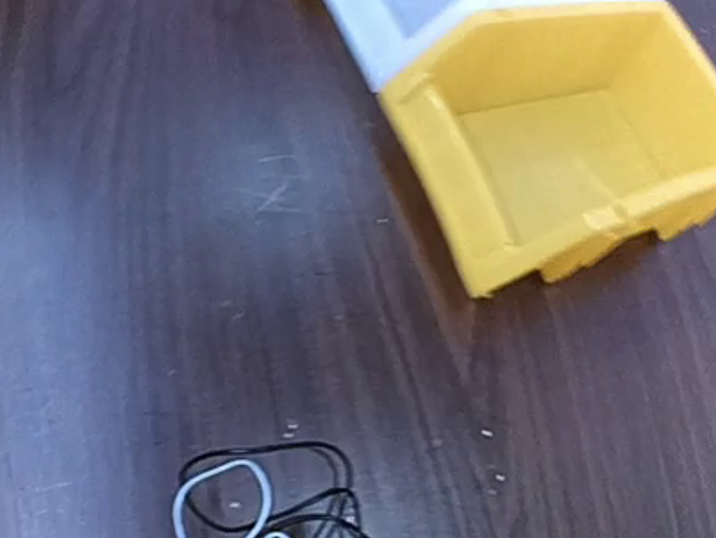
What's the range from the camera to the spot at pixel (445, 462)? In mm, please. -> 265 mm.
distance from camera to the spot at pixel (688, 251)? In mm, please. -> 335 mm.
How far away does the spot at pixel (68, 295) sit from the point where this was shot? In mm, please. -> 266 mm.
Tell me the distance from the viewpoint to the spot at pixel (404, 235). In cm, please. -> 30.7 cm.
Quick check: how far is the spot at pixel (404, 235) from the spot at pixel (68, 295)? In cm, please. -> 16.9 cm.
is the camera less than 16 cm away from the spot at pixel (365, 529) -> Nope.
